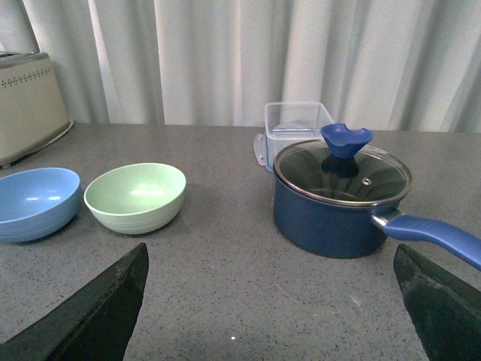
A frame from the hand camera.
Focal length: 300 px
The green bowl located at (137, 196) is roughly 13cm across.
